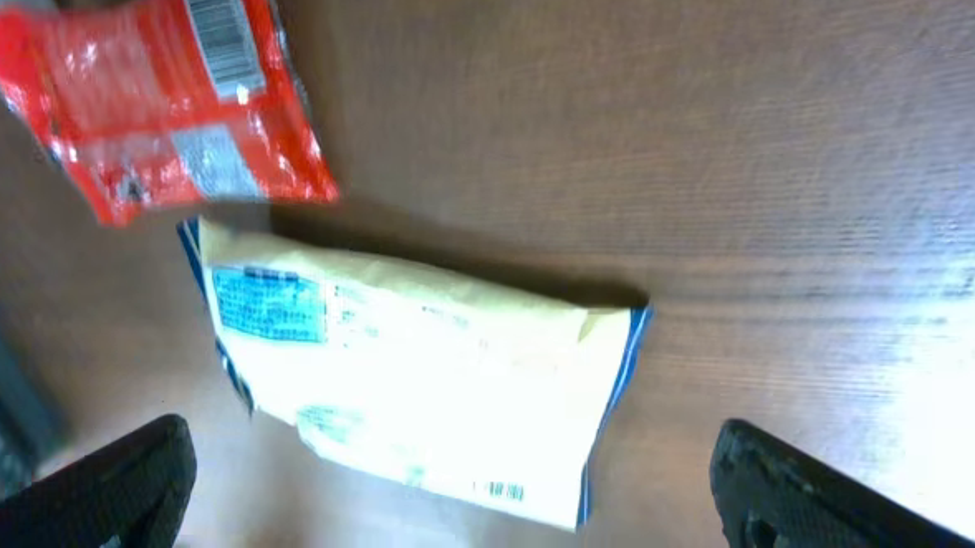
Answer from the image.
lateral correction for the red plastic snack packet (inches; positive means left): +5.1
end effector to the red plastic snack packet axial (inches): 6.4
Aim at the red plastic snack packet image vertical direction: up
